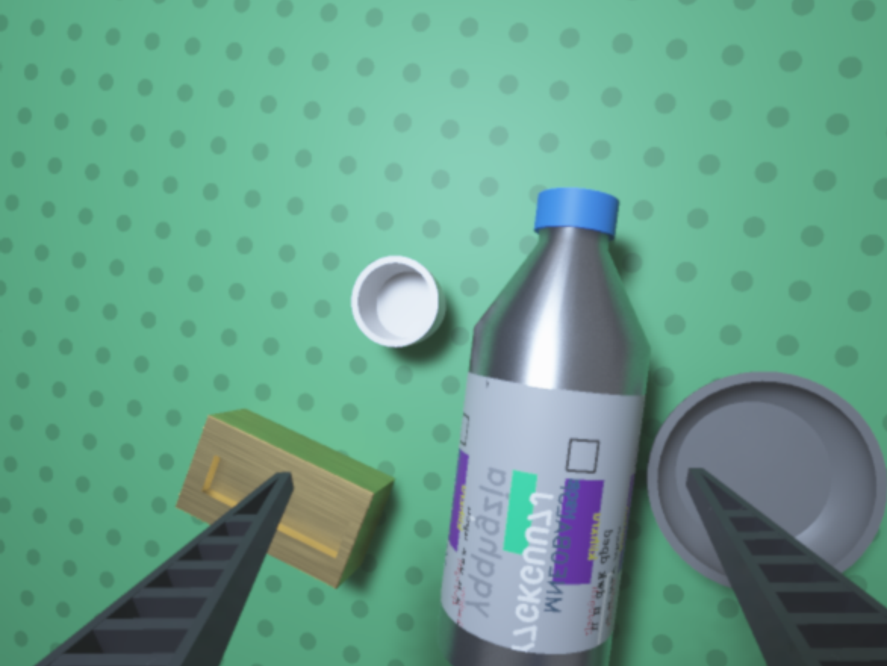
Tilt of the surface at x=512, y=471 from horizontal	16°
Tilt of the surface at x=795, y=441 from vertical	90°
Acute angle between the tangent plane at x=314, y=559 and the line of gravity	89°
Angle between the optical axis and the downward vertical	14°
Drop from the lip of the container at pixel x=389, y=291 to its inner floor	0.018 meters
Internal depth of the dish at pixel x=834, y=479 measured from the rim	0.015 meters
